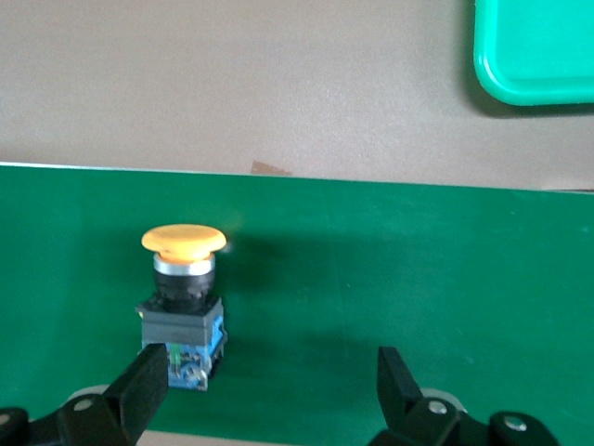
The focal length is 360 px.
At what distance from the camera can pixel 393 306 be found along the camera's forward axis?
186 mm

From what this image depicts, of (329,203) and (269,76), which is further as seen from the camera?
(269,76)

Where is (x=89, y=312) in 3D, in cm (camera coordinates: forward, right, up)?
(19.7, -11.6, -4.9)

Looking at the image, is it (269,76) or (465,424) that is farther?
(269,76)

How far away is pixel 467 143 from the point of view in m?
0.245

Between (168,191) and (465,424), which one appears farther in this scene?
(168,191)

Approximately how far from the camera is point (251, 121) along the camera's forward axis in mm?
254

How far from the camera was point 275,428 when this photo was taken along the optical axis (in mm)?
196

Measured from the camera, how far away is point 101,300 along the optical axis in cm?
19.6

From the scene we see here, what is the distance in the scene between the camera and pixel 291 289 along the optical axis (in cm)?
18.9

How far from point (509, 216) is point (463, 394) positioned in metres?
0.096

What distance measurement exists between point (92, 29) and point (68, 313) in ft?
0.654

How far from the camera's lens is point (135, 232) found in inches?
7.53

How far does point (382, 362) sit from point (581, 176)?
0.684 feet

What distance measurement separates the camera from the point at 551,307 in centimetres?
18.2

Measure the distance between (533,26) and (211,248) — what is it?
249 mm

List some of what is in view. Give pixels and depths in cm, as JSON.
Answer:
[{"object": "green tray", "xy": [538, 47], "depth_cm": 23.4}, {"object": "yellow button", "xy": [183, 297], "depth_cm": 16.6}]

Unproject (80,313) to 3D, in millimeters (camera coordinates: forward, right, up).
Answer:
(198, -122, -49)
